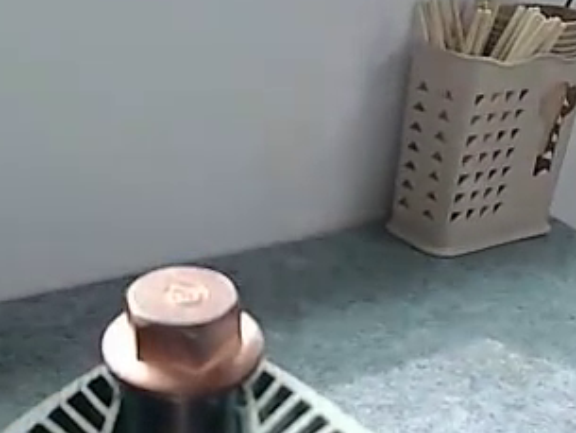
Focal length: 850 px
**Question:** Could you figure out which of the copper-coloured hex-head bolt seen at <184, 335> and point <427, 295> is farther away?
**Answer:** Point <427, 295>

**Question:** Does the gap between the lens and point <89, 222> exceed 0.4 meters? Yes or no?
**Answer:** Yes

